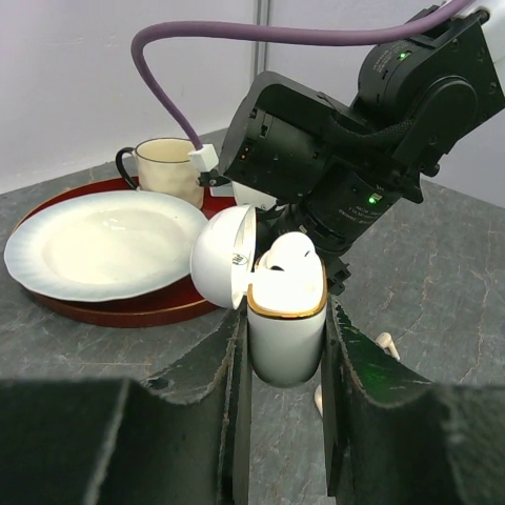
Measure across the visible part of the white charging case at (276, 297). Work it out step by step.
Real size ≈ 5.4 cm
Edge pixels: (217, 215), (319, 358)
Size in pixels = √((319 - 217)² + (358 - 215)²) = 176 px
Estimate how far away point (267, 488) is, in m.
0.29
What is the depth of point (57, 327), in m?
0.39
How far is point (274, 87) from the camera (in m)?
0.23
